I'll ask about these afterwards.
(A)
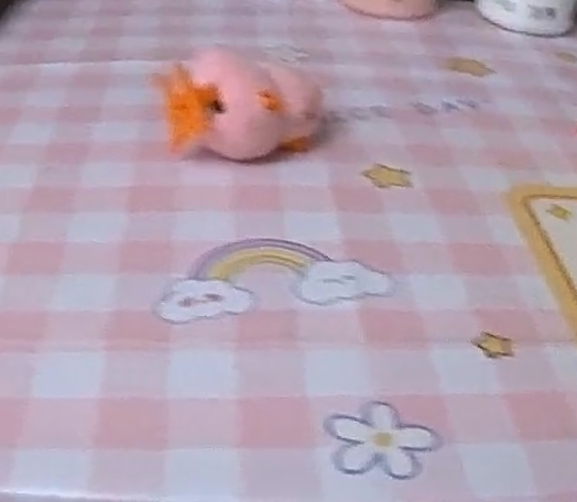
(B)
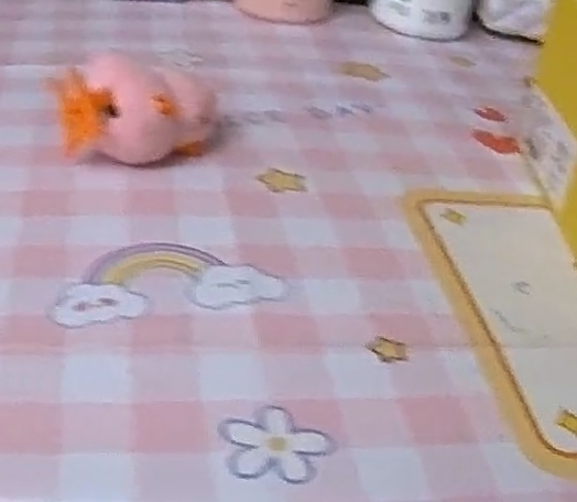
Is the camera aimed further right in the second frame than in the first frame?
Yes.
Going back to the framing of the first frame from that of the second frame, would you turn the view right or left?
Left.
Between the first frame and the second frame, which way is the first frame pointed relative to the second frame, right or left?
Left.
